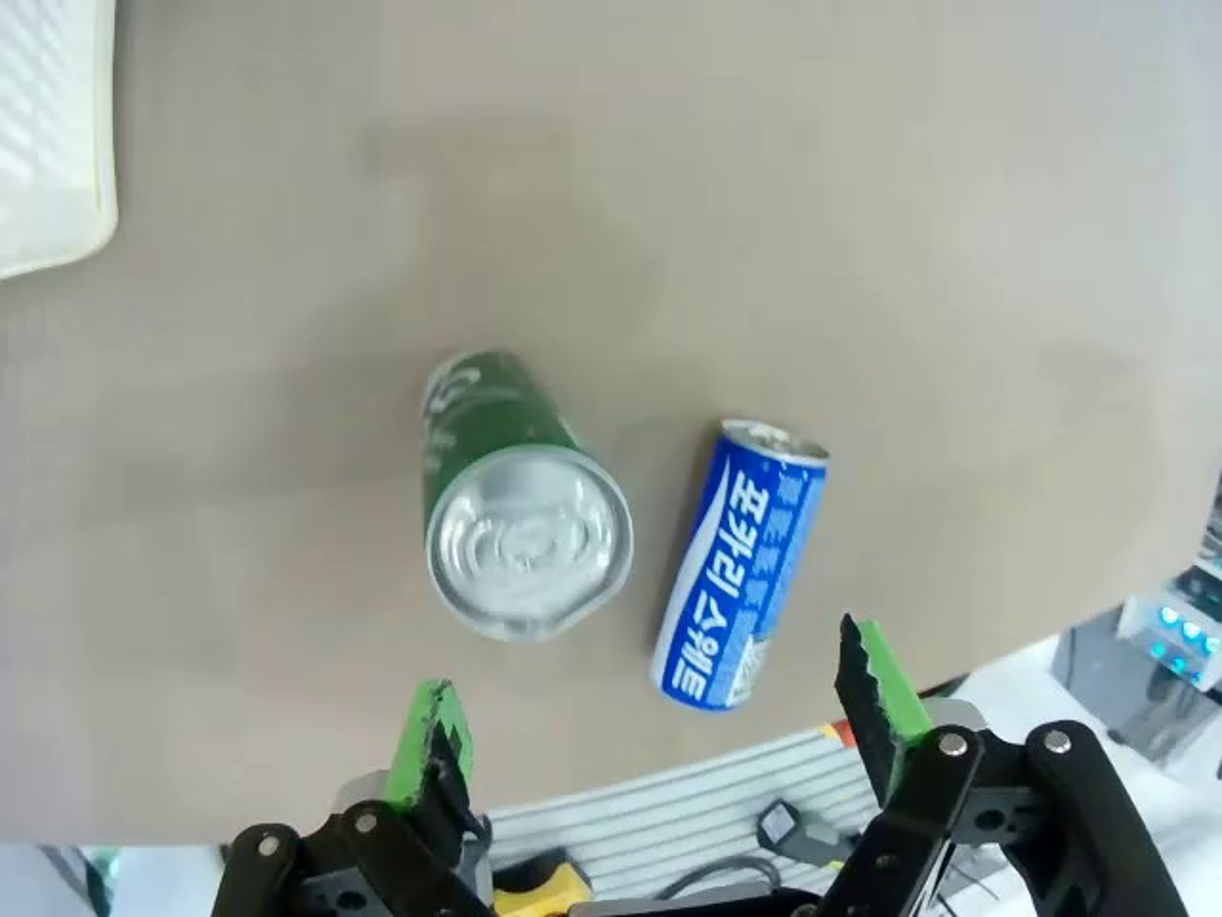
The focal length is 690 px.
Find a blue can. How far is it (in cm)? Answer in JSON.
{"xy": [741, 562], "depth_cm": 29.5}
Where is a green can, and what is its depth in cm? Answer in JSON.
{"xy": [512, 516], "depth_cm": 16.6}
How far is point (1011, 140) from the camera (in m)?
0.31
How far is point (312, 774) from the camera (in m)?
0.34
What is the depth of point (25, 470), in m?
0.24
